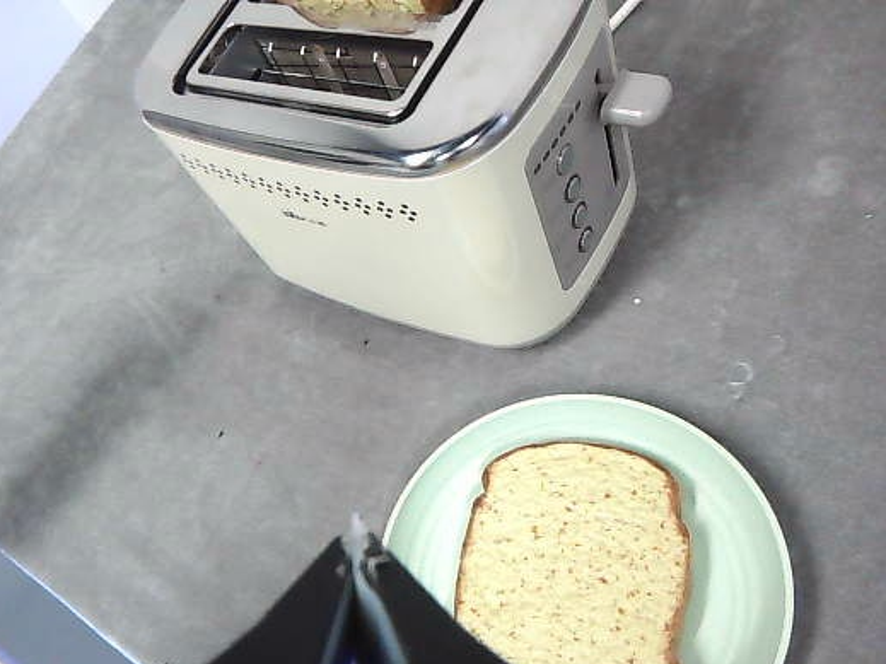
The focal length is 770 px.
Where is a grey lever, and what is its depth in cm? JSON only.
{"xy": [635, 98], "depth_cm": 37.1}
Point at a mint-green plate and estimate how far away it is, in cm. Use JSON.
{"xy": [746, 511], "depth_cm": 37.5}
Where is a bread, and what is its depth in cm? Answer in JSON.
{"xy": [579, 570], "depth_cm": 38.6}
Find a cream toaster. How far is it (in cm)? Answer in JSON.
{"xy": [395, 186], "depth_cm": 35.8}
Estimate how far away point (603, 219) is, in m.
0.436
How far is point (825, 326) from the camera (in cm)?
41.5
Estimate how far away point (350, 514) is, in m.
0.480
